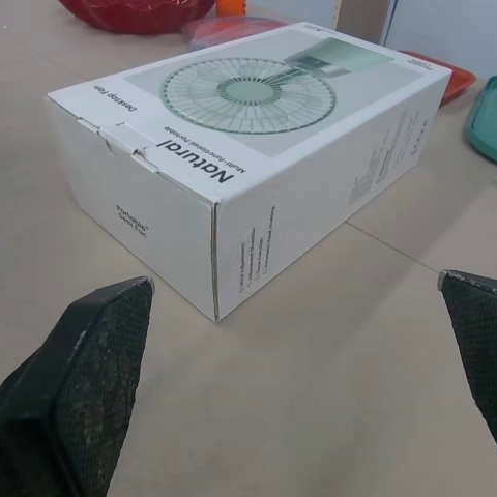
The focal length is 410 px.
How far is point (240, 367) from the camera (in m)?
0.217
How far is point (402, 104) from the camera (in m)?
0.268
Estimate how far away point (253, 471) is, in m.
0.180
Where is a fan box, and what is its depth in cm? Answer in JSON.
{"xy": [220, 159], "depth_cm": 20.3}
